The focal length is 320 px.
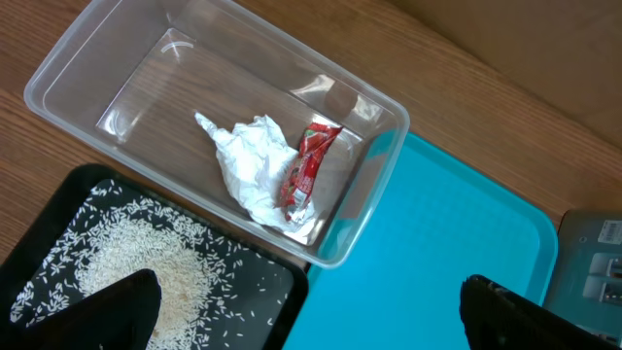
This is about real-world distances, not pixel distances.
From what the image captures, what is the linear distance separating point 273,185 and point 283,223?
0.044 meters

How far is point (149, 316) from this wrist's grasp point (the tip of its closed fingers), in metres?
0.047

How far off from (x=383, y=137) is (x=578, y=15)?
26.5 cm

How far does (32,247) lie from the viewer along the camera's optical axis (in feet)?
1.039

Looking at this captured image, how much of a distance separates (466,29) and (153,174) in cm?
44.9

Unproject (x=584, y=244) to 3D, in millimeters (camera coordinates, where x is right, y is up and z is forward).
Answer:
(366, -92, 420)

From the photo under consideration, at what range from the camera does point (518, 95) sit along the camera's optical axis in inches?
19.28

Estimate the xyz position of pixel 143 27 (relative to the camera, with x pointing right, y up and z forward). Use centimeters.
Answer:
(-18.9, 16.5, 34.8)

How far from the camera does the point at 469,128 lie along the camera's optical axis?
461 millimetres

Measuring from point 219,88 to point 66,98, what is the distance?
0.155 meters

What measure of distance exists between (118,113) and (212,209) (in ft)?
0.589

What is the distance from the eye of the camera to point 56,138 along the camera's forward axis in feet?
1.138

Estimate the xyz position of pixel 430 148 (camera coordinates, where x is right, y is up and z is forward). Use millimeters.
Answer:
(157, 37, 423)

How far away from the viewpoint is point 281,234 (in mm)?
373

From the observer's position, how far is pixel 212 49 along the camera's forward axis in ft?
1.283

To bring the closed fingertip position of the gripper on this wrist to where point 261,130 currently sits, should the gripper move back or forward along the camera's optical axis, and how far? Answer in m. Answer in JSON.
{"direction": "forward", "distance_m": 0.264}

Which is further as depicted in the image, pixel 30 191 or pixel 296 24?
pixel 296 24

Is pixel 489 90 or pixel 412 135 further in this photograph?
pixel 489 90

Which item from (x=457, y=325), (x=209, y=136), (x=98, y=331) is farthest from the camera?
(x=457, y=325)

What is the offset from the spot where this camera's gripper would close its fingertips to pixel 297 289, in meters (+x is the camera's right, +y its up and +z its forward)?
(-0.017, -0.099, 0.275)

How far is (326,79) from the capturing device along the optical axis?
339 mm

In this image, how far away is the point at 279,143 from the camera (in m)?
0.375

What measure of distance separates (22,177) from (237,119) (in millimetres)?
236

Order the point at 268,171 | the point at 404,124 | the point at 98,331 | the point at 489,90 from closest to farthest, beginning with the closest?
the point at 98,331
the point at 404,124
the point at 268,171
the point at 489,90

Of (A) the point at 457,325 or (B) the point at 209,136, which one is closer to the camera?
(B) the point at 209,136

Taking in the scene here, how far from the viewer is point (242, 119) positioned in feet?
1.284

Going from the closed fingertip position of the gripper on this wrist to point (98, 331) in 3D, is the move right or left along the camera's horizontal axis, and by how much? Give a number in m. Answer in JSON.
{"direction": "left", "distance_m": 0.046}
